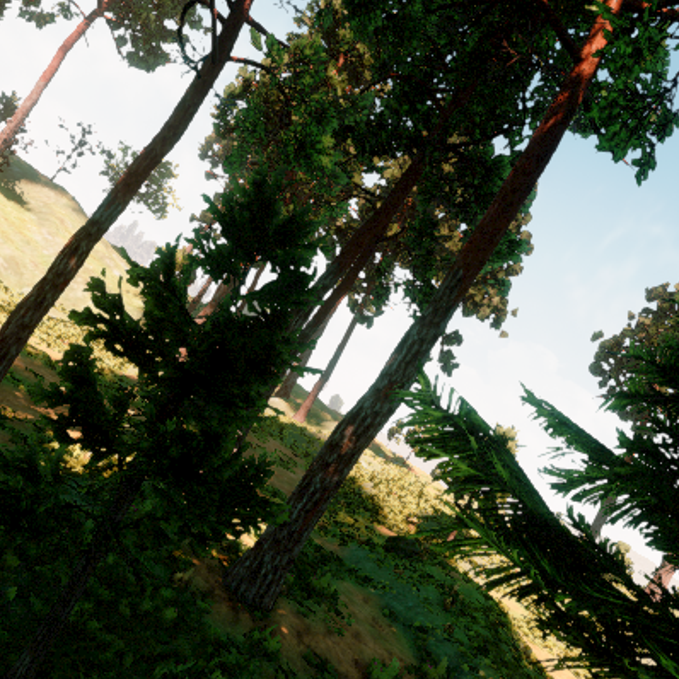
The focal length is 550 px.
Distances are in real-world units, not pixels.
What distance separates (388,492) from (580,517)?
91.6 ft

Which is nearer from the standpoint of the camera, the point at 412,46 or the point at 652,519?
the point at 652,519

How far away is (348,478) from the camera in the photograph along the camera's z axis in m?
31.0

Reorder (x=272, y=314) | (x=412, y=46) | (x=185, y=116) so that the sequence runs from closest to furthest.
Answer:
(x=272, y=314)
(x=185, y=116)
(x=412, y=46)

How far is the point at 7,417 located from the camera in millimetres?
14729

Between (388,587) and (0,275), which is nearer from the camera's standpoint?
(388,587)

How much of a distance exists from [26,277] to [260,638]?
34.2 metres

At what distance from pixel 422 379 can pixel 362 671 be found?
34.0 feet

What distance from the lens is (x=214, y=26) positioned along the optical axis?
39.3 feet

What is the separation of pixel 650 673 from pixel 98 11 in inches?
2385

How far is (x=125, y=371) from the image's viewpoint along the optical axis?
28.5 meters

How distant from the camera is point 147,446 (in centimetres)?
450

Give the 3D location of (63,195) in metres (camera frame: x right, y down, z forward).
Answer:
(-26.64, -13.87, 54.81)

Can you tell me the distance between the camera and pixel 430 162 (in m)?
17.8

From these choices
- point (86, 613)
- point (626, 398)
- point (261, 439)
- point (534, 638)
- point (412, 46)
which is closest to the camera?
point (626, 398)

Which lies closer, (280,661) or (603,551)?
(603,551)

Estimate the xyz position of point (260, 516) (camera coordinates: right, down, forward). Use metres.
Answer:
(-0.92, 2.08, 6.34)

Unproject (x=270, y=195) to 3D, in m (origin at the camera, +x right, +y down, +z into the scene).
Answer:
(-0.77, -1.63, 6.35)

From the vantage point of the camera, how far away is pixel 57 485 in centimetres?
649

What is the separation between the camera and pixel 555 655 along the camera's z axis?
19871mm

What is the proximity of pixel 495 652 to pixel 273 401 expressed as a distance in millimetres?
28568

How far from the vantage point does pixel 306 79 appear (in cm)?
1327

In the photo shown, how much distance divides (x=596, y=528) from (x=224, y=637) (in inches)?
1668
